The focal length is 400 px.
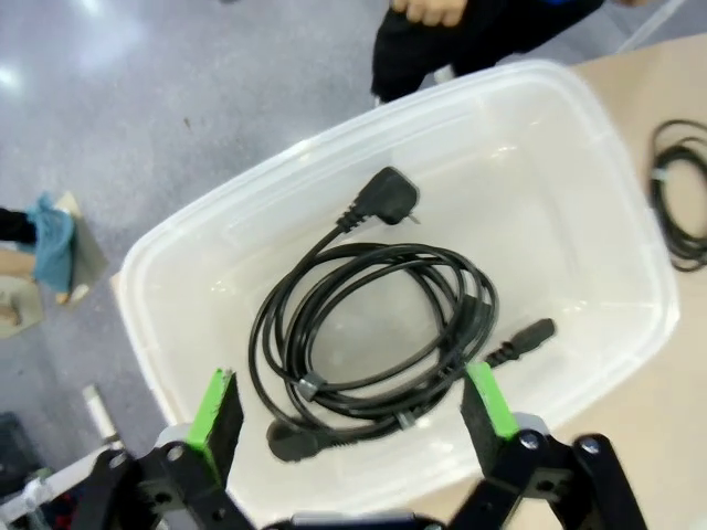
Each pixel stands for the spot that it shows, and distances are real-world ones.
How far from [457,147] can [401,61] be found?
22.10 inches

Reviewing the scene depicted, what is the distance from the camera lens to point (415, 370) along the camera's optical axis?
0.305 meters

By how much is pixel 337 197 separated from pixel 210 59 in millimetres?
1328

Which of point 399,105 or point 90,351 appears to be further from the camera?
point 90,351

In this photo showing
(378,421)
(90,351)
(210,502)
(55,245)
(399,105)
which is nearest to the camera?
(210,502)

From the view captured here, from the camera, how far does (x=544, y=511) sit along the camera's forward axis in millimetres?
317

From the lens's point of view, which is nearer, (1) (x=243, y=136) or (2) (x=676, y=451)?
(2) (x=676, y=451)

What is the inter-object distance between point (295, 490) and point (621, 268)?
28.4 cm

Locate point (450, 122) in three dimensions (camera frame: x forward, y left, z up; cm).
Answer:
(25.2, -6.6, 10.2)

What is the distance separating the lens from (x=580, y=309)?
29.9 cm

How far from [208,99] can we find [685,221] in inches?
55.37

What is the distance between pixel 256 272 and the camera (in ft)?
1.053

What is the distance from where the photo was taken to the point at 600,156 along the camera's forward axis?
220 millimetres

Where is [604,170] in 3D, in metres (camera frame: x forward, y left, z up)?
(0.223, -0.168, 0.068)

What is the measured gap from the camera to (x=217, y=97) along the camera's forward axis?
127.1cm

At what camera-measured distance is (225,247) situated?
0.940 ft

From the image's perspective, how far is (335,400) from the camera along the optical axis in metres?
0.273

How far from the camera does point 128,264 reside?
222 millimetres

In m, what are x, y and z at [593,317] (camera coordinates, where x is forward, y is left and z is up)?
(0.279, -0.194, -0.035)

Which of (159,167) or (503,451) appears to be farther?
(159,167)

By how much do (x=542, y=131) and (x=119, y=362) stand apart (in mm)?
1468

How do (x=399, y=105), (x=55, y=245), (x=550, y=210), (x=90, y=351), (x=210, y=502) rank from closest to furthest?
(x=210, y=502) < (x=399, y=105) < (x=550, y=210) < (x=55, y=245) < (x=90, y=351)

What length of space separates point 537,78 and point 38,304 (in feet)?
5.921
